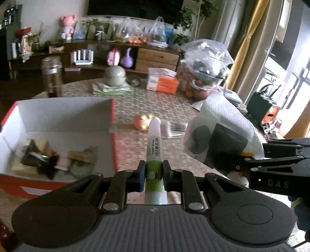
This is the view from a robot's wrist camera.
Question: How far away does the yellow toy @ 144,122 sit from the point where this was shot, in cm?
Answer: 40 centimetres

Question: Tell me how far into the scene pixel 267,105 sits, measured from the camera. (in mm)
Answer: 569 millimetres

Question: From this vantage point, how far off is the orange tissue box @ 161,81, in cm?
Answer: 61 centimetres

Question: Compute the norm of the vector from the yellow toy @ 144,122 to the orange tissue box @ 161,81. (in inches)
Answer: 11 inches

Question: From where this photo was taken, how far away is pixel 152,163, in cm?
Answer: 14 centimetres

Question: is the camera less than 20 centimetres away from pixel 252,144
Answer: yes

